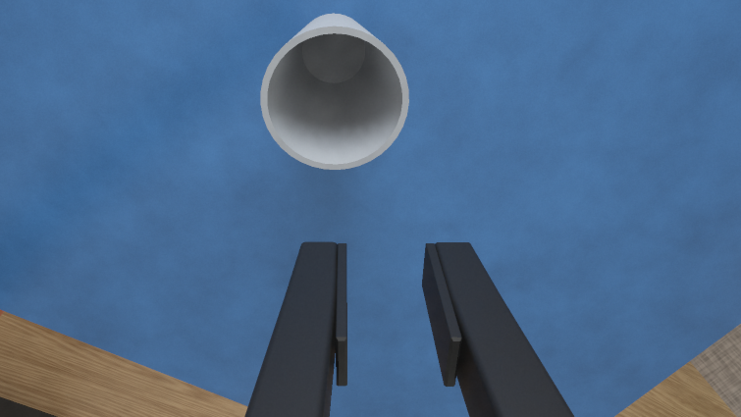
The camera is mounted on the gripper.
What's the left-right, up-down, front-back correction to get the jaws on the point at (131, 0)? Roughly is fine.
143 millimeters left / 38 millimeters up / 215 millimeters forward
Tool tip moves 91 millimeters along its heading. Still short of the cup afterwards?
yep
Horizontal alignment with the cup requires moving which way, left or right?
left
teleop check: sideways distance from claw to the point at (160, 71)? Roughly is fine.
133 millimeters left
Side of the point at (106, 238) with respect to the end effector: left or right?
left
